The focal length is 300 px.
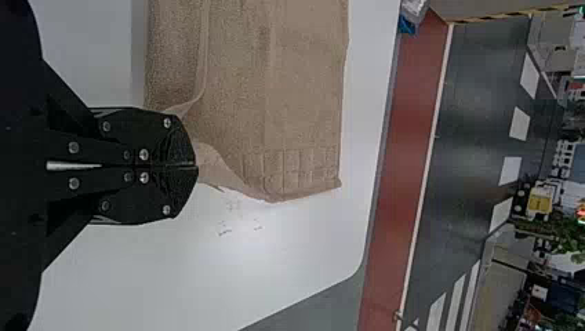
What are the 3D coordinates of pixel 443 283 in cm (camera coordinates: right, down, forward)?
(202.8, 165.1, 411.5)

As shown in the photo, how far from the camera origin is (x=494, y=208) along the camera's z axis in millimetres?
5874

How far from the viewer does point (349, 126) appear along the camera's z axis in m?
0.479

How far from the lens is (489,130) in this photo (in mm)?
4447

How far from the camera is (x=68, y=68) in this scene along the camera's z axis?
0.720 ft

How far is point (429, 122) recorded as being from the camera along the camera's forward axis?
2.791m

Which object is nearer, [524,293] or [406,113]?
[406,113]

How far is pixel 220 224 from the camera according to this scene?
13.28 inches

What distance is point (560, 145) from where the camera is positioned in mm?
11379

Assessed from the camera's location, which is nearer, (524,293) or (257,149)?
(257,149)

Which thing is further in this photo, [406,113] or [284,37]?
[406,113]

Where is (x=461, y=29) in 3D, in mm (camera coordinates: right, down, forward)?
(1643, -1345, 2965)

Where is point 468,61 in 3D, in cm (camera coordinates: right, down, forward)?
(189.6, -113.9, 328.8)

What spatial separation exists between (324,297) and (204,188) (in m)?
1.947

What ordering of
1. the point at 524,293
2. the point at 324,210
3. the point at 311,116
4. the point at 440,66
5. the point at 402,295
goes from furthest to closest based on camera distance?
1. the point at 524,293
2. the point at 402,295
3. the point at 440,66
4. the point at 324,210
5. the point at 311,116

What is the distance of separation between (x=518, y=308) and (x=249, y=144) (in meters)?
12.506

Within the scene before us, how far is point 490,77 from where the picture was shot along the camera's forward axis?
4045mm

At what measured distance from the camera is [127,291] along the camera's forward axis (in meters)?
0.277

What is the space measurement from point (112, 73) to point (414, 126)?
2.600 m

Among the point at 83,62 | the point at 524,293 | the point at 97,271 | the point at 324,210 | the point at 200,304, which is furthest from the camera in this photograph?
the point at 524,293

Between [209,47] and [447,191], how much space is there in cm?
378.6

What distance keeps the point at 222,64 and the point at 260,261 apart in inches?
9.72

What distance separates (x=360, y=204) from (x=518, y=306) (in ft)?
40.128
